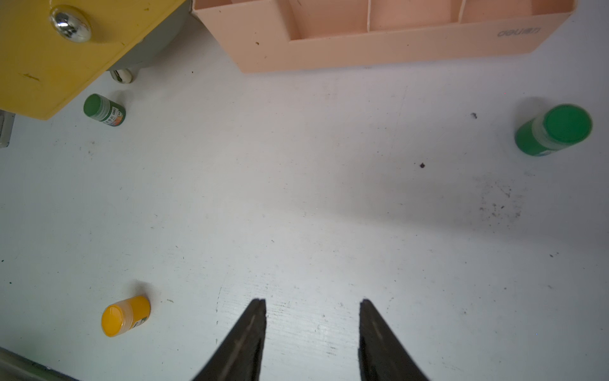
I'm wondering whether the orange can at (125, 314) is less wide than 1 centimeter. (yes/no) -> No.
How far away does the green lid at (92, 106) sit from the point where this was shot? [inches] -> Depth: 11.8 inches.
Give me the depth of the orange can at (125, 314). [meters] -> Roughly 0.246 meters.
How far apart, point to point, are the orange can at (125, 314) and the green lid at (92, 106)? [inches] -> I'd say 10.5 inches.
